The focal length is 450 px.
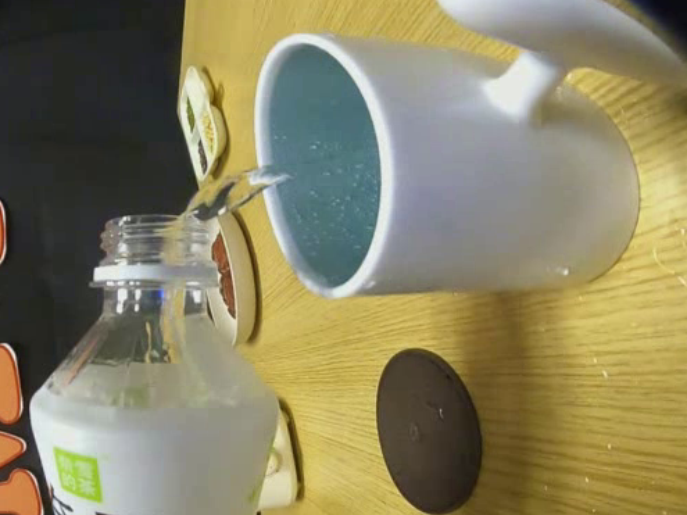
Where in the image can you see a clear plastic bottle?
(153, 505)

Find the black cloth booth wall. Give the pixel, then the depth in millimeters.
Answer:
(31,61), 780 millimeters

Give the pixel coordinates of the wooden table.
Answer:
(614, 436)

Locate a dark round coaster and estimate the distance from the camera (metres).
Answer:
(429, 431), 0.216 metres

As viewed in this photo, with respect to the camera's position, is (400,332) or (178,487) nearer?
(178,487)

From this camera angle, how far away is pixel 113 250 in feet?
0.306

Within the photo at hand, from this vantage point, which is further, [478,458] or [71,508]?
[478,458]

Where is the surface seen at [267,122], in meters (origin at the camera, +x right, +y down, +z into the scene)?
(-0.018, -0.043, 0.123)

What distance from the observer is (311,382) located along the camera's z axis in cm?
37.3

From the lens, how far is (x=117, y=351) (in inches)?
3.25

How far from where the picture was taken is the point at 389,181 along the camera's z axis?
0.262 ft

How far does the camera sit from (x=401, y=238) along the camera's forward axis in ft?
0.282

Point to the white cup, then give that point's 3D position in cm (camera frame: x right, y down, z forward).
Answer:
(475, 186), at (2.7, -1.7, 8.7)

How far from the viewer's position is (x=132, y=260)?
0.091 m

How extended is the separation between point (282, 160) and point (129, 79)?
2.945ft

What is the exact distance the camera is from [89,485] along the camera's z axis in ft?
0.219

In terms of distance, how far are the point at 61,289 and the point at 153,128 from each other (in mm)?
399

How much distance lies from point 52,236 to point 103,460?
0.743 metres

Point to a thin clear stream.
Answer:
(232, 192)

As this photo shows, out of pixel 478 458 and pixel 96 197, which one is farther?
pixel 96 197

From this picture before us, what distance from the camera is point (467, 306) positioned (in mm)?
198

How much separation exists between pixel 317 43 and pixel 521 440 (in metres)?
0.164

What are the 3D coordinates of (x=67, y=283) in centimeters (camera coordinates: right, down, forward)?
(-44.1, 3.4, 64.0)
